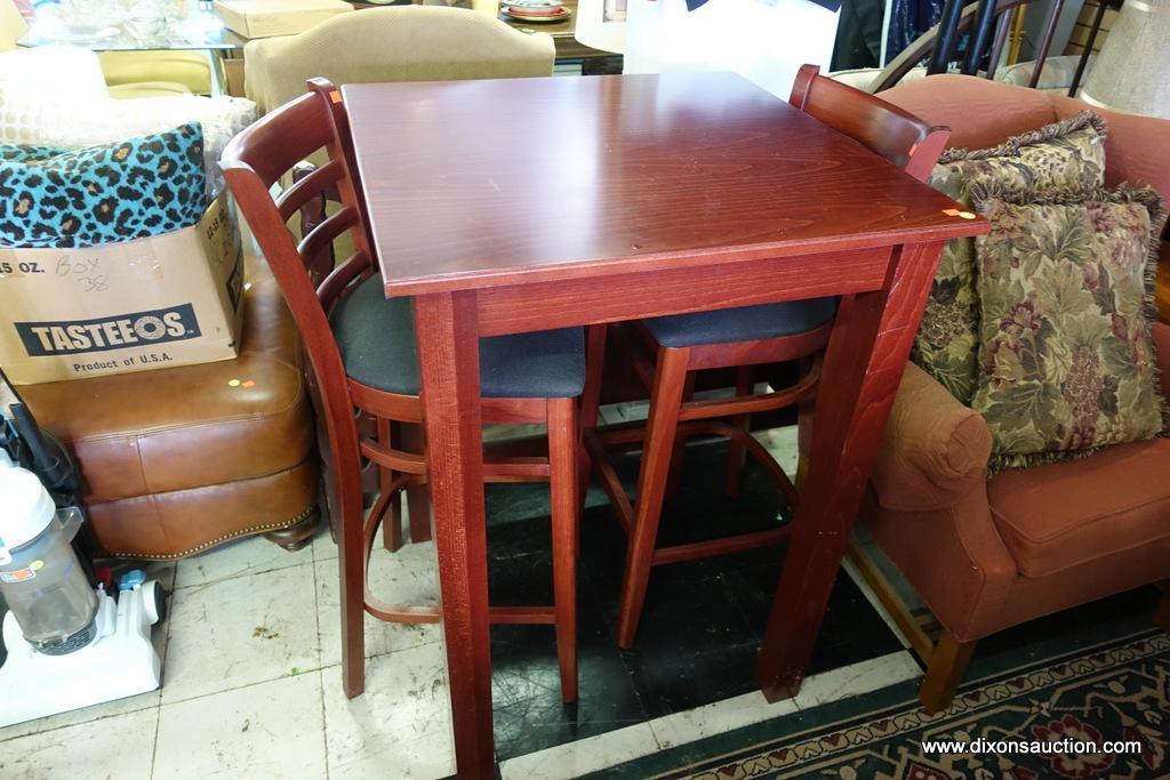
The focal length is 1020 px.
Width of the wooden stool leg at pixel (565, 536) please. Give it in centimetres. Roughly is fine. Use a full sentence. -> Width-wise, the wooden stool leg at pixel (565, 536) comes in at 4 cm.
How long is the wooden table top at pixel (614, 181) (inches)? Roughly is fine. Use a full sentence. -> In the real world, the longest dimension of the wooden table top at pixel (614, 181) is about 34 in.
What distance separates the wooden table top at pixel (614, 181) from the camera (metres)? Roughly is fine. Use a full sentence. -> Measured from the camera, the wooden table top at pixel (614, 181) is 1.43 m away.
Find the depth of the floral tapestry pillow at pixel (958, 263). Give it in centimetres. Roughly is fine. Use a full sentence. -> The camera sees the floral tapestry pillow at pixel (958, 263) at a depth of 186 cm.
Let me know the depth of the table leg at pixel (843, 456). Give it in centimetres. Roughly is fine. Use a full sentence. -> The table leg at pixel (843, 456) lies at roughly 159 cm from the camera.
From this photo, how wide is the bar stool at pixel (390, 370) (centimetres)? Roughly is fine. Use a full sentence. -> The real width of the bar stool at pixel (390, 370) is roughly 41 cm.
